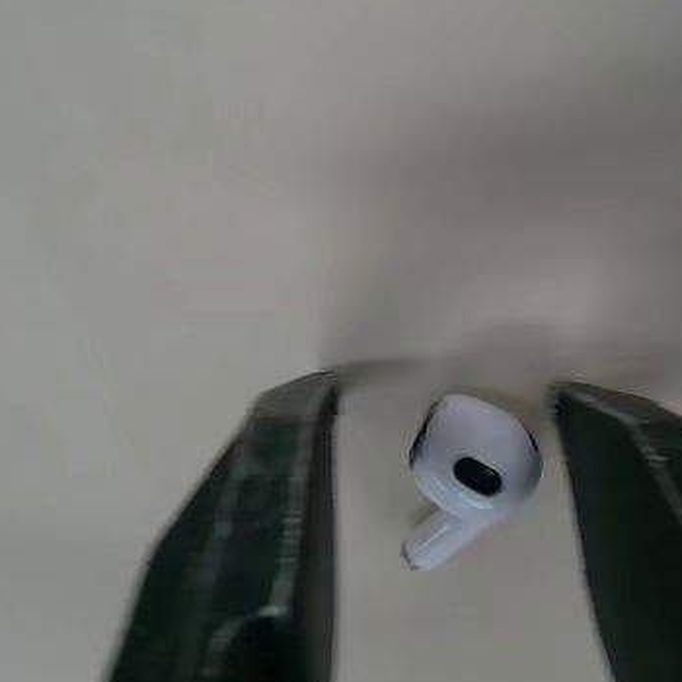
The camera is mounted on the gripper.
Set the gripper width for the loose earbud at [470, 474]: how wide is it? Answer in millimeters. Approximately 16 millimetres.
Estimate how far from the lens the loose earbud at [470, 474] is. Answer in millimeters. Approximately 106 millimetres.
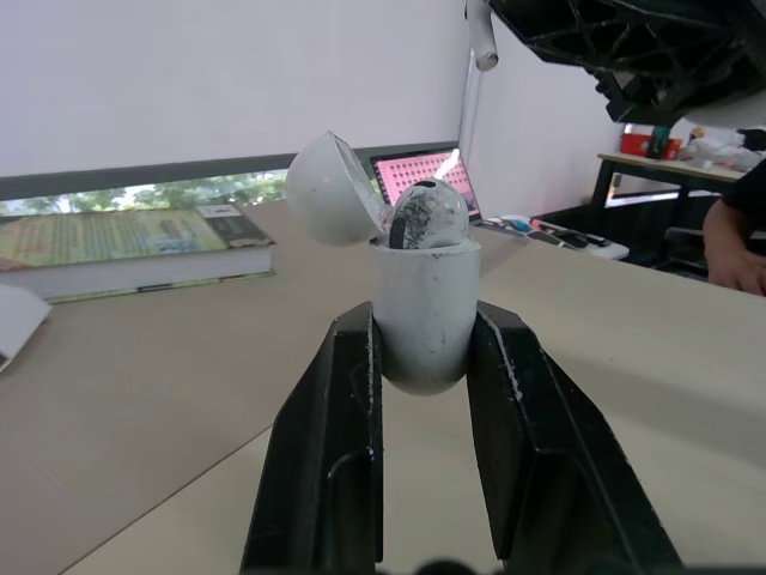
Set the gripper width for the seated earbud at [418, 215]: how wide is it? Answer in millimeters. Approximately 13 millimetres.
Estimate how far from the lens the seated earbud at [418, 215] is. Answer in millimeters. Approximately 80 millimetres.
